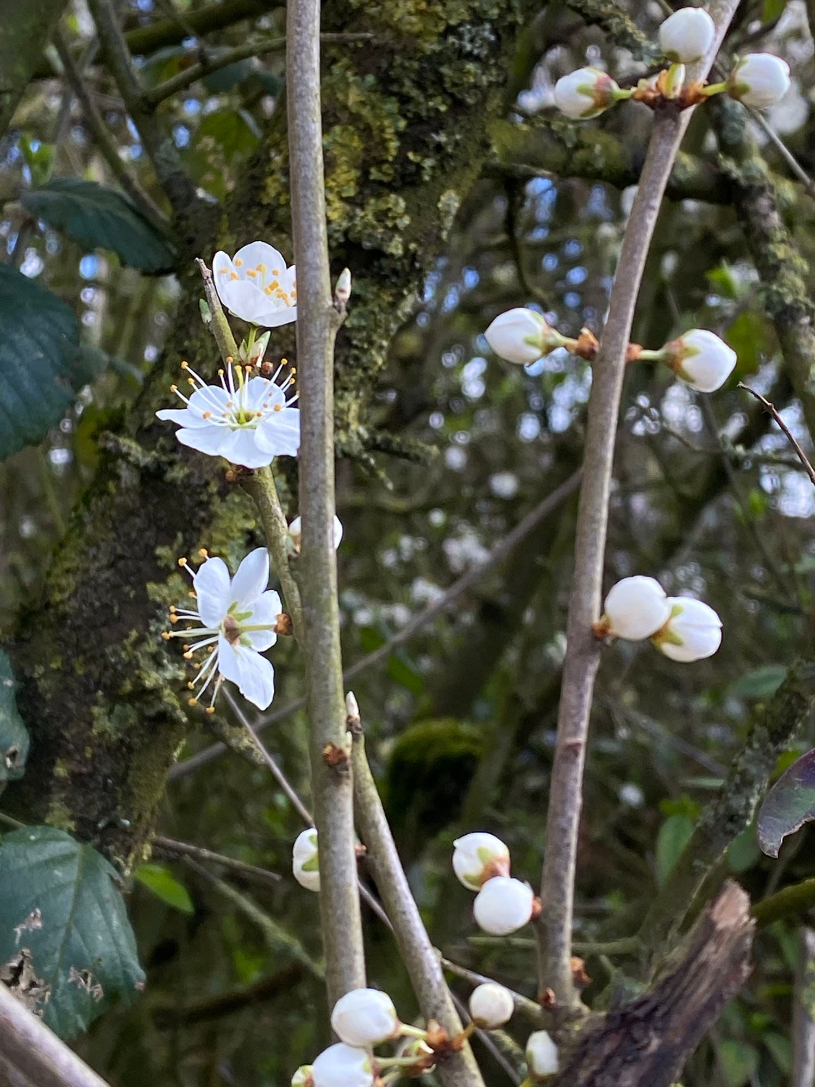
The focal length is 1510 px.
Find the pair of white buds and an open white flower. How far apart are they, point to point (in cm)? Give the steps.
Pair of white buds: pixel (675, 354), depth ≈ 19.0 cm
Open white flower: pixel (230, 627), depth ≈ 19.3 cm
Gap across the image ≈ 6.6 cm
Depth gap = 19.3 − 19.0 = 0.3 cm
Total distance = √(gap across the image² + depth gap²) = √(6.6² + 0.3²) = 6.6 cm
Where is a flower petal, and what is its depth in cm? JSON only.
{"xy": [212, 590], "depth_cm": 19.2}
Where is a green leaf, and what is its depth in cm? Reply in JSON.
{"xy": [101, 222], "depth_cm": 29.9}
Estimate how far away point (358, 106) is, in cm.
27.3
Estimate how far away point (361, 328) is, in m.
0.273
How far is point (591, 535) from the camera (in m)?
0.175
